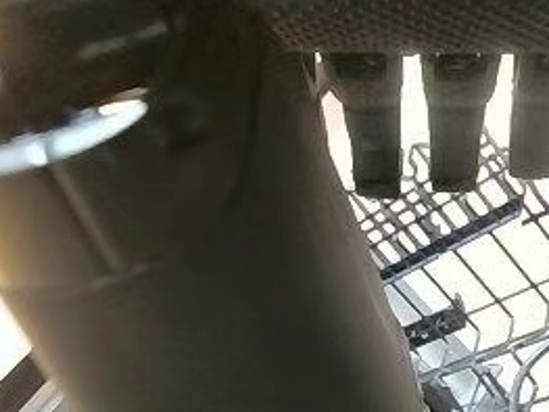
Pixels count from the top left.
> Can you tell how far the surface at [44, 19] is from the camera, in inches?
About 2.1 inches
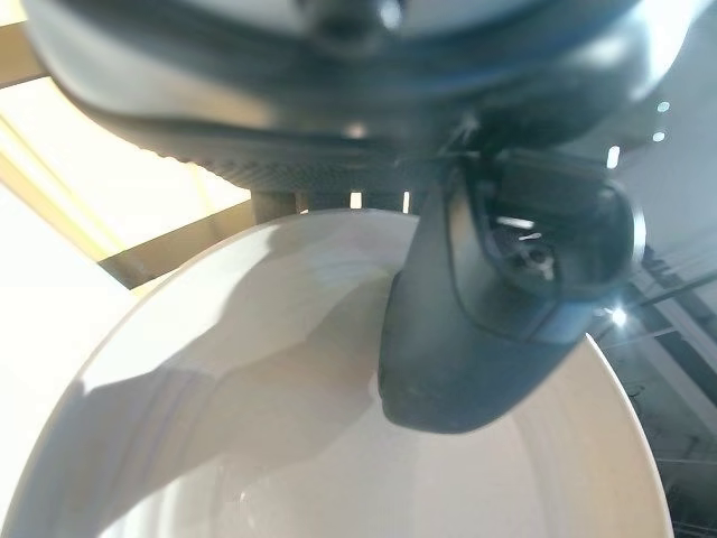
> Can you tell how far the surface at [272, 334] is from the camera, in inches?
About 3.9 inches
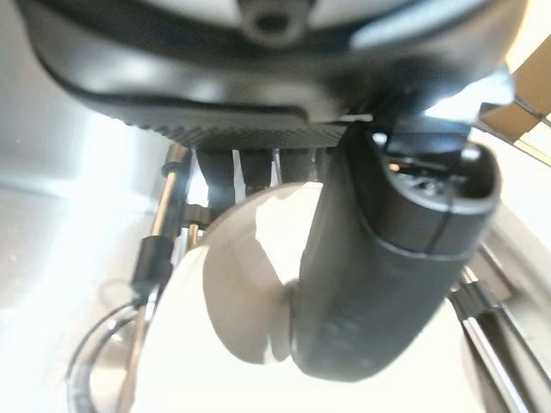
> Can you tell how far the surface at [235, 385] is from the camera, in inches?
About 3.9 inches
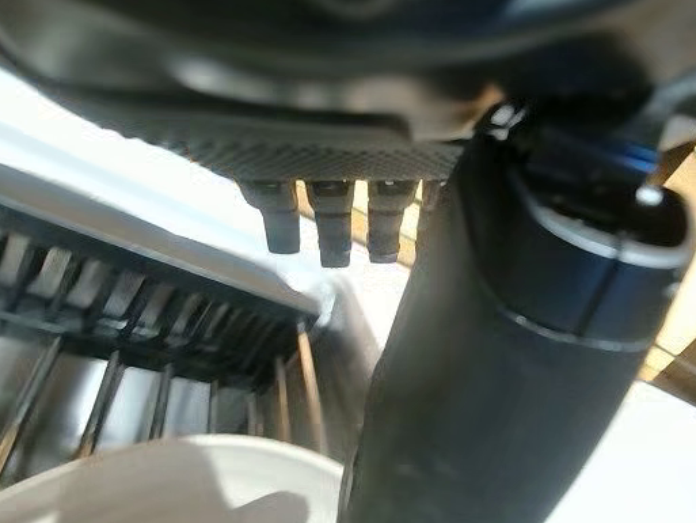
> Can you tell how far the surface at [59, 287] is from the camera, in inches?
About 10.3 inches
